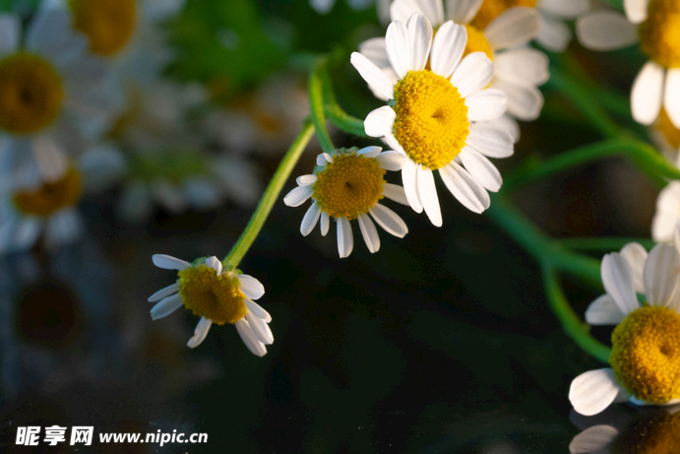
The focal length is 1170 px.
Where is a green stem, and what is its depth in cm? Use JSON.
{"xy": [269, 198], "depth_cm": 10.8}
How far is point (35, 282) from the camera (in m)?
0.150
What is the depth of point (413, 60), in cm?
10.6
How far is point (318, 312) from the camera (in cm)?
14.2
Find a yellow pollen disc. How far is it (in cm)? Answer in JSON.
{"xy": [429, 118], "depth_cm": 10.5}
